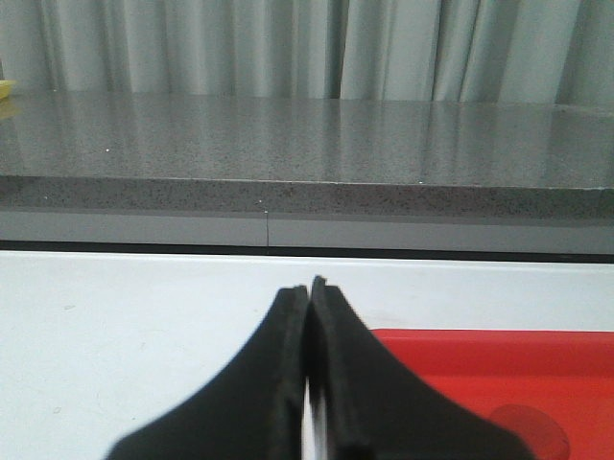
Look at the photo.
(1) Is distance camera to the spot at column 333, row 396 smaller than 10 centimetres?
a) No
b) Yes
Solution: b
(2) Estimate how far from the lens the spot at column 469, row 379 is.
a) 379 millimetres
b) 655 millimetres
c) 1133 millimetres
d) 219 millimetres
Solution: a
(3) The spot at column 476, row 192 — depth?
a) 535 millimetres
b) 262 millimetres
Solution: a
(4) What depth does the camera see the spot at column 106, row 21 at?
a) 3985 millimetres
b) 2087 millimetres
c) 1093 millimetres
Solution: c
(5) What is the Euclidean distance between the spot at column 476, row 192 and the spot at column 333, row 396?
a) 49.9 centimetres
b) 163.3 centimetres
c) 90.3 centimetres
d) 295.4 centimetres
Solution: a
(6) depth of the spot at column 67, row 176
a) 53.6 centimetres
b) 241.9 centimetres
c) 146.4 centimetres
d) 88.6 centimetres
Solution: a
